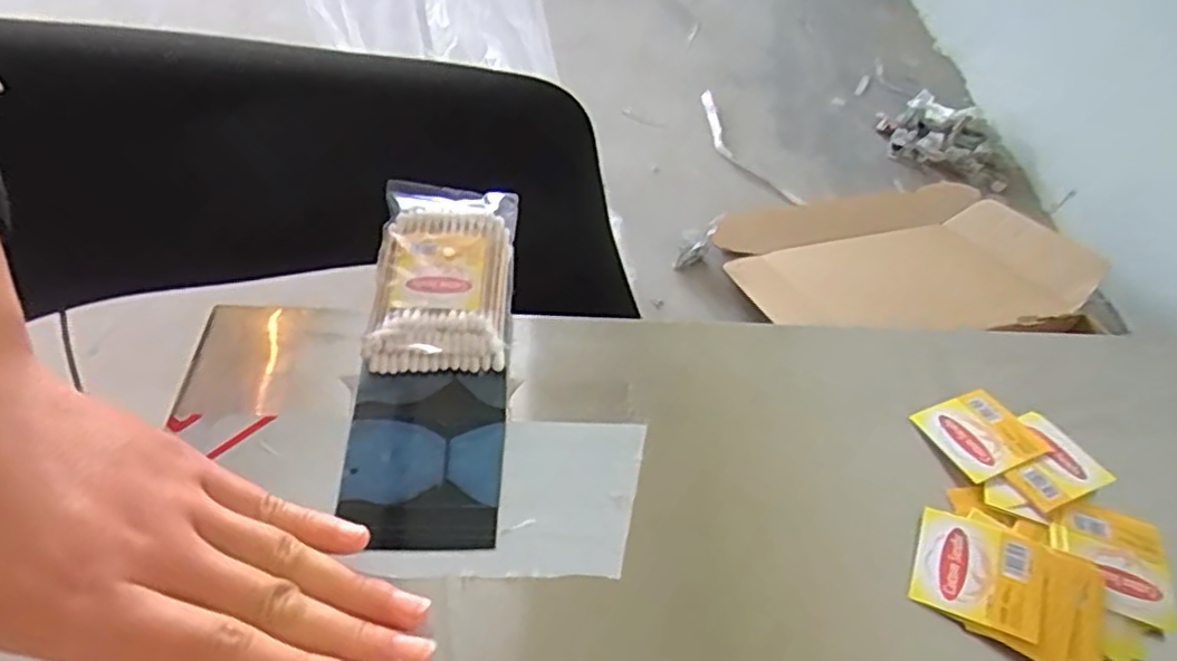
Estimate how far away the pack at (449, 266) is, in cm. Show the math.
Endpoints: (440, 187), (440, 372)
Physical span ≈ 8.8 cm
Span in the image = 372 - 187 = 185 px
Focal length ≈ 740 px
Depth = focal length * physical span / span in the image = 740 * 8.8 / 185 = 35.2 cm
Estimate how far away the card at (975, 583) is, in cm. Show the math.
Endpoints: (915, 550), (1041, 594)
Physical span ≈ 5.0 cm
Span in the image = sqrt((1041 - 915)^2 + (594 - 550)^2) = 133 px
Depth = focal length * physical span / span in the image = 740 * 5.0 / 133 = 27.8 cm
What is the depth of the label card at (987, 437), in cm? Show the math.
Endpoints: (909, 417), (1049, 450)
Physical span ≈ 6.2 cm
Span in the image = sqrt((1049 - 909)^2 + (450 - 417)^2) = 144 px
Depth = focal length * physical span / span in the image = 740 * 6.2 / 144 = 31.9 cm
